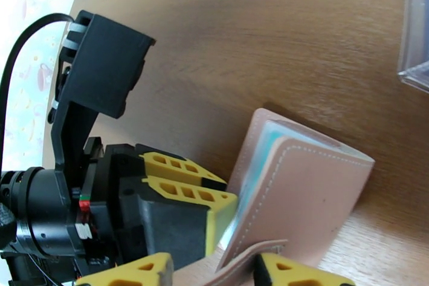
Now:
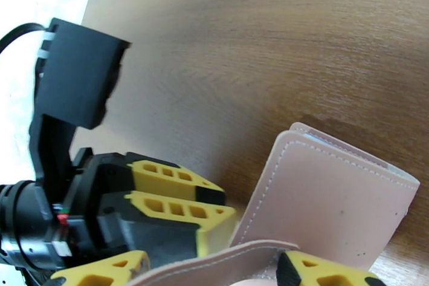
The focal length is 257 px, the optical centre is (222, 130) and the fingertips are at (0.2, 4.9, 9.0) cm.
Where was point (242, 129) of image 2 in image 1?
[216, 113]
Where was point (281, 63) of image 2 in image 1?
[251, 56]
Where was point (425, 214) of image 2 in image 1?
[382, 185]
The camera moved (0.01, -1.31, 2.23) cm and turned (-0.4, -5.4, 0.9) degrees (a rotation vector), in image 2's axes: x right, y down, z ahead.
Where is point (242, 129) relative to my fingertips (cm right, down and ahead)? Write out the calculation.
Match in image 1: (216, 113)
Lens distortion: small
Without the rotation = (216, 113) rotated by (0.4, 5.4, -0.9) degrees = (240, 111)
Disparity in y = 111 - 129 = -18 px
Pixels from centre = 111 - 130 = -19 px
Depth = (focal length * move down - pixels from centre * move ahead) / disparity = (257 * (-1.31) - (-19) * 2.23) / (-18) = (-336.67 - (-42.37)) / (-18) = -294.3 / (-18) = 16.4 cm
Right of the camera = (x - centre x) * depth / focal length = (242 - 222) * 16.4 / 257 = 1.3 cm
Down from the camera = (y - centre y) * depth / focal length = (129 - 130) * 16.4 / 257 = -0.1 cm
Offset = (right, down, depth) - fingertips = (1.3, -0.1, 16.4) - (0.2, 4.9, 9.0) = (1.1, -5.0, 7.4) cm
If I closed now, would that point be between the fingertips? no
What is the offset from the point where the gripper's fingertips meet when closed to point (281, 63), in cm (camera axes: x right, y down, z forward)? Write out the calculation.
Match in image 1: (251, 56)
Lens distortion: small
Without the rotation = (251, 56) rotated by (0.4, 5.4, -0.9) degrees = (275, 52)
Disparity in y = 52 - 63 = -11 px
Pixels from centre = 52 - 130 = -78 px
Depth = (focal length * move down - pixels from centre * move ahead) / disparity = (257 * (-1.31) - (-78) * 2.23) / (-11) = (-336.67 - (-173.94)) / (-11) = -162.73 / (-11) = 14.8 cm
Right of the camera ≈ 3.5 cm
Down from the camera ≈ -4.0 cm
Offset = (right, down, depth) - fingertips = (3.5, -4.0, 14.8) - (0.2, 4.9, 9.0) = (3.3, -8.9, 5.8) cm
If I closed now, would that point be between the fingertips? no
